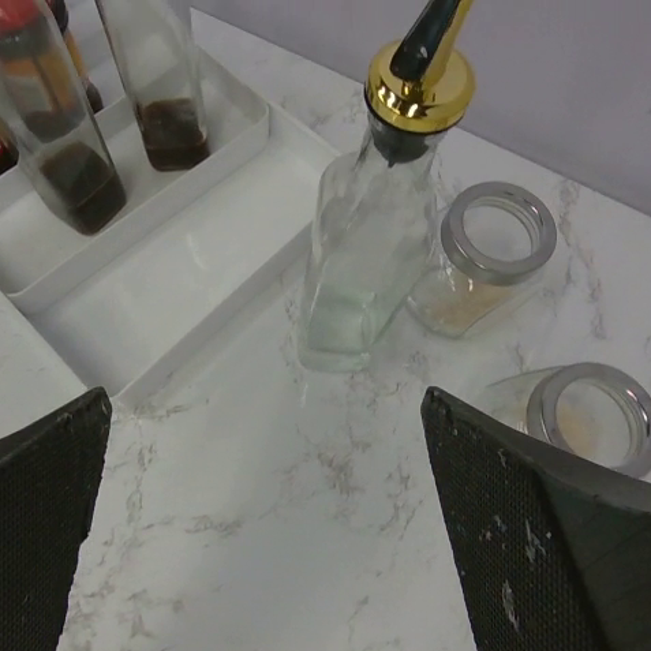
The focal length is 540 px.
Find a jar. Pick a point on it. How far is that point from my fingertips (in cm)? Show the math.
Where the fingertips would meet: at (263, 403), depth ≈ 14.9 cm
Jar: at (493, 255), depth ≈ 33.4 cm
Forward = object depth - fingertip depth = 33.4 - 14.9 = 18.5 cm
Right of the fingertips ≈ 14.2 cm
Down from the fingertips ≈ -6.6 cm
Straight-line distance = √(forward² + right² + down²) = √(18.5² + 14.2² + (-6.6)²) = 24.2 cm
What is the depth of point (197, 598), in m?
0.354
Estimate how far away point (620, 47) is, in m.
0.379
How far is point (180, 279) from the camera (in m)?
0.432
